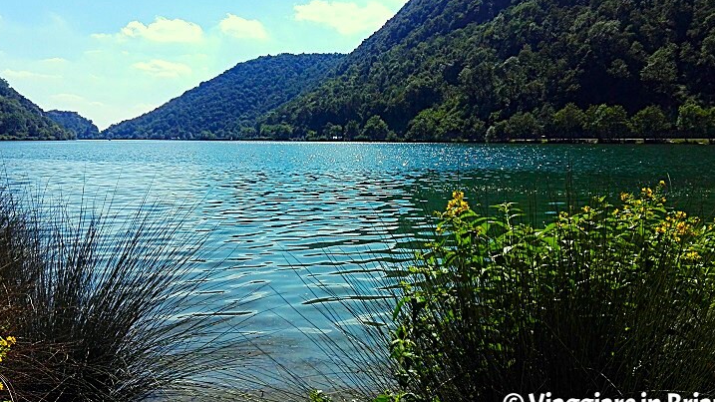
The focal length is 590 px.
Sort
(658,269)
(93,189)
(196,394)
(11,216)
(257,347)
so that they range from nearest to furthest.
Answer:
(658,269) → (196,394) → (257,347) → (11,216) → (93,189)

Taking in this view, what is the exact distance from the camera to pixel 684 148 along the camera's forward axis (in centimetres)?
7135

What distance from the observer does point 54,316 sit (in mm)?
4425

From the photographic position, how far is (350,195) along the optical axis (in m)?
26.6

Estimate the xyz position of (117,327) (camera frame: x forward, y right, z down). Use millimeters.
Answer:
(4609, -1896, 999)

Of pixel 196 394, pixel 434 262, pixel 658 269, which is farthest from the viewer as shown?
pixel 196 394

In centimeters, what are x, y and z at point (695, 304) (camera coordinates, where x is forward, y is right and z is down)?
(319, 182, 56)

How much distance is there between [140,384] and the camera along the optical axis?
469 cm

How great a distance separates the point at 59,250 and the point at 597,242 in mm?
4454

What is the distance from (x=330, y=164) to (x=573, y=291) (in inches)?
2057

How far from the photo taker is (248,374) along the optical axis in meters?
5.95

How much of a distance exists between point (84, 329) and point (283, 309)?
14.6 ft

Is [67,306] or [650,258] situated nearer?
[650,258]

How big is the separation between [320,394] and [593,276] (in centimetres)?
191

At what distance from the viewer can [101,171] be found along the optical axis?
43.7m

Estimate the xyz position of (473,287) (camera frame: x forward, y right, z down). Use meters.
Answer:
(3.23, 0.63, 0.48)

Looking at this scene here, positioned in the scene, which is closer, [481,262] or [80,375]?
[481,262]

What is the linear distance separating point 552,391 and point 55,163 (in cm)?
5901

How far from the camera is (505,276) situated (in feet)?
10.5

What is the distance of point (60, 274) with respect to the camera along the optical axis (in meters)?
4.77

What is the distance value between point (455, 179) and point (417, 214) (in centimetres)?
1404

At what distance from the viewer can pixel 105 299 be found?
15.3 ft

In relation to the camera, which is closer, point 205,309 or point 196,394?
point 196,394
